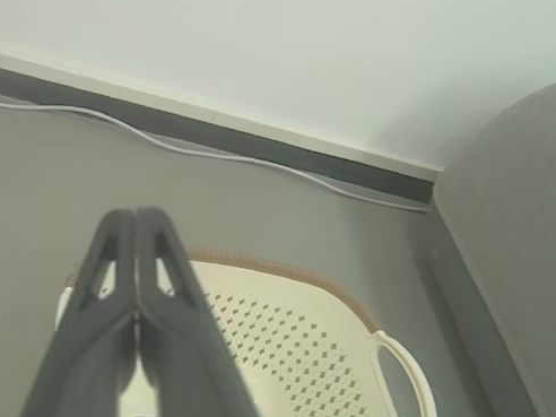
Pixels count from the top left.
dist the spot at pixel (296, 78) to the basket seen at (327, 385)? About 426 millimeters.
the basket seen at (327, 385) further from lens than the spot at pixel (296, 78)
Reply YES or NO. NO
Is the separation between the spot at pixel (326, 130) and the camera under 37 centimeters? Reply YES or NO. NO
